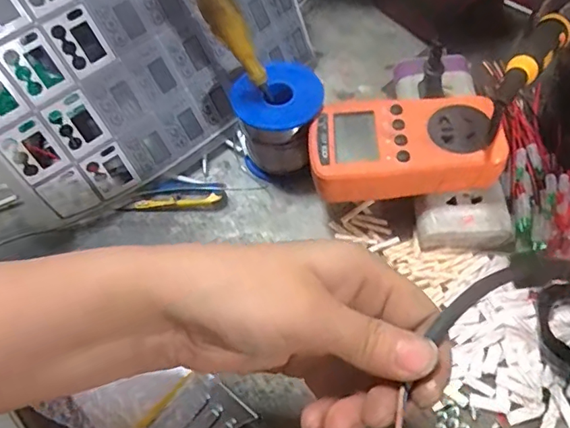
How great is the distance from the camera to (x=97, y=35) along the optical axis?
33.6cm

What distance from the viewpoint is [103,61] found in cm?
34.0

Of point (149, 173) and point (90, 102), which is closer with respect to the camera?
point (90, 102)

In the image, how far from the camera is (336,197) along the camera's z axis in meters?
0.335

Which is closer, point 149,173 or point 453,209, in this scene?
point 453,209

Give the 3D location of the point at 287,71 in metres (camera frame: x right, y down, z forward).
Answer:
(0.002, -0.106, 0.372)

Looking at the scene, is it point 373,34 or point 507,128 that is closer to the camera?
point 507,128

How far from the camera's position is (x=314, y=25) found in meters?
0.503

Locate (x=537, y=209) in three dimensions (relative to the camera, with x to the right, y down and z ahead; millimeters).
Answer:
(178, -3, 342)

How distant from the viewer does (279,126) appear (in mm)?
342

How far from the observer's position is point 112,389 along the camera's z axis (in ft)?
0.944

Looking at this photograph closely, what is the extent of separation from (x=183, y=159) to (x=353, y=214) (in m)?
0.141

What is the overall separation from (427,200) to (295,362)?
169 mm

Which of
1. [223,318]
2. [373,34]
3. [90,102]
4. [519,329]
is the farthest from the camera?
[373,34]

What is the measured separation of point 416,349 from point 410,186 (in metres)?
0.160

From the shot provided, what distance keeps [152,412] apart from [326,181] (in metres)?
0.171

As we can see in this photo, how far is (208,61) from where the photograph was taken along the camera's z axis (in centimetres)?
38.5

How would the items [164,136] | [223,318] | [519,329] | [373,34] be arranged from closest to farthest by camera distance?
[223,318], [519,329], [164,136], [373,34]

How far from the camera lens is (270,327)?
0.181m

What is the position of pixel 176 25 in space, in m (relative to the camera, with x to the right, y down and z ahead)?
(-0.078, -0.136, 0.365)

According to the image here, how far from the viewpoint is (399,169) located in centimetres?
32.0

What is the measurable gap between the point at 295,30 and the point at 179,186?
0.571 ft

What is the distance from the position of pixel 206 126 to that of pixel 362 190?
14.4 centimetres
